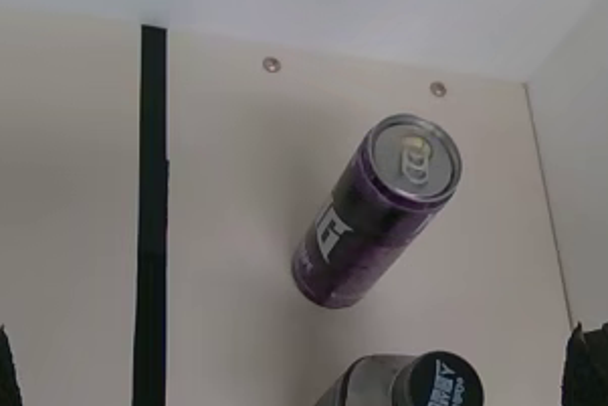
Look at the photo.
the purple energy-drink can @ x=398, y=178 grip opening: 5.3cm.
